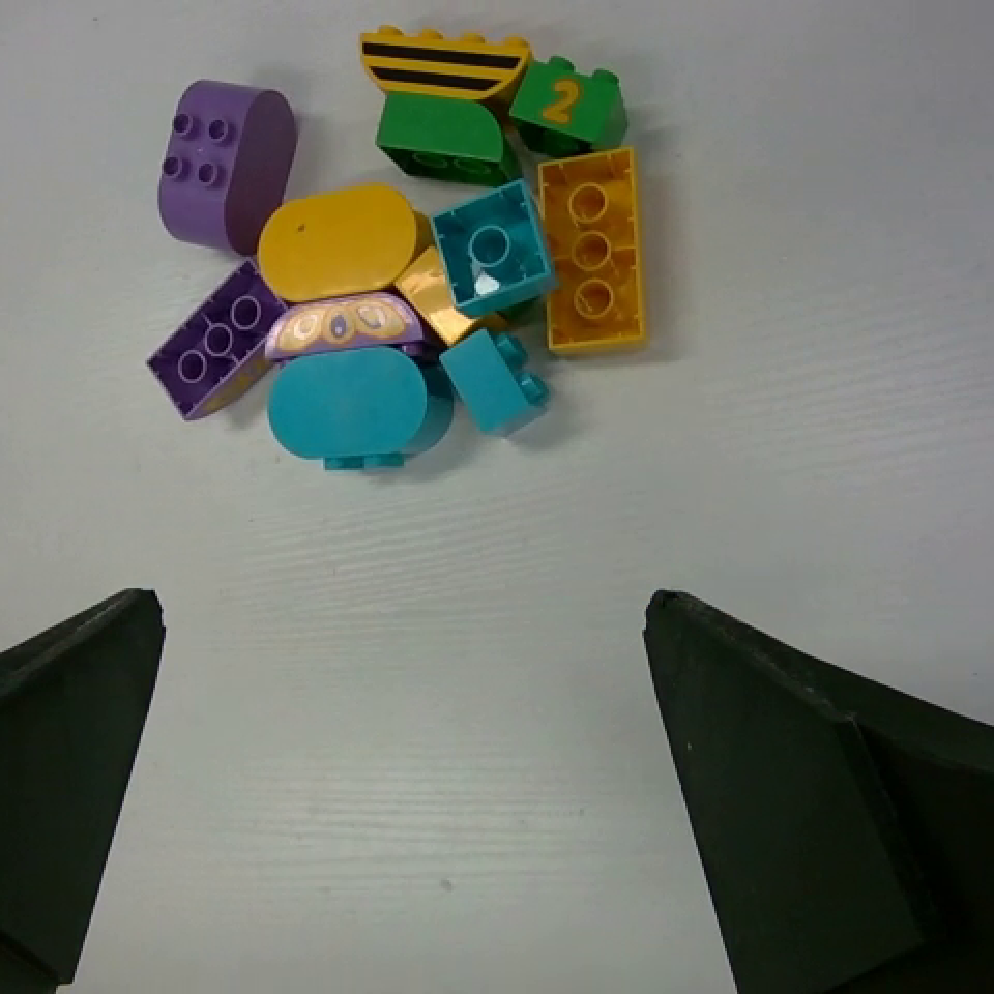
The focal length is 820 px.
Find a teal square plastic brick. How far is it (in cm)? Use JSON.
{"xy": [491, 239], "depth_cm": 25.3}
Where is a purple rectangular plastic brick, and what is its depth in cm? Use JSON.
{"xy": [232, 133], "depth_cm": 29.7}
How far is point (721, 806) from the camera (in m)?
0.113
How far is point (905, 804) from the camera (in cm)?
7.1
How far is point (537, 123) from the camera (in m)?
0.264
